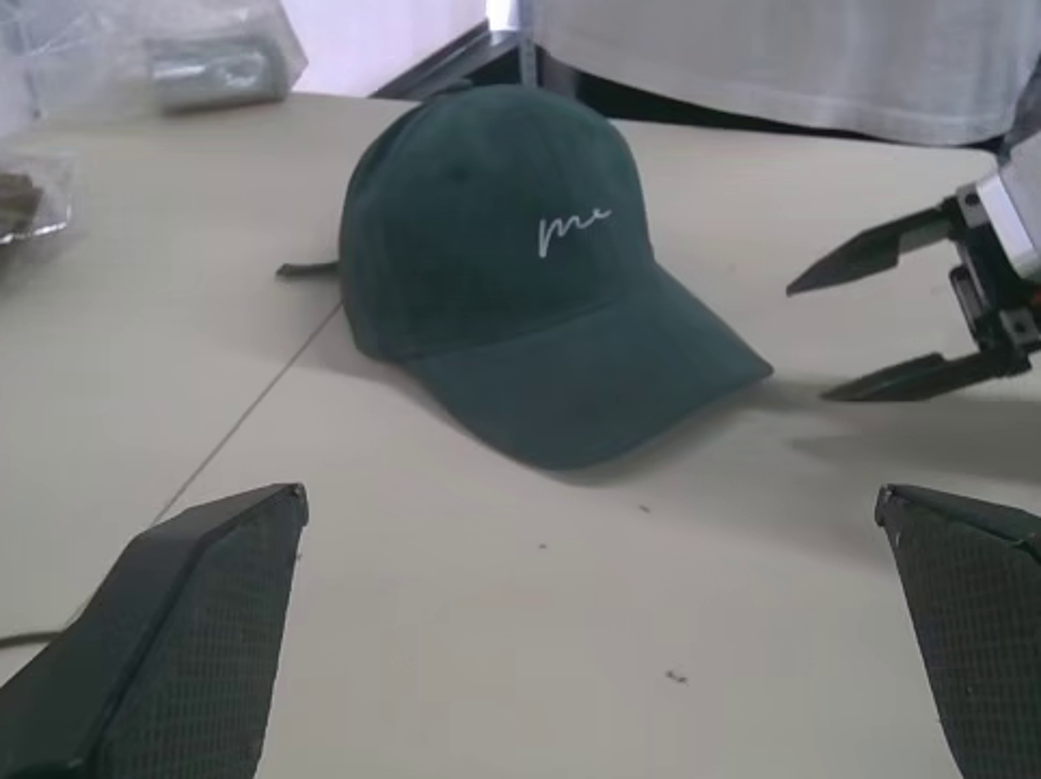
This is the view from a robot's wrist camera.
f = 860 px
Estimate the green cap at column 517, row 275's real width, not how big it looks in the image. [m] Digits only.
0.151

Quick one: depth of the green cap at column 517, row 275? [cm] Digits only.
40.2

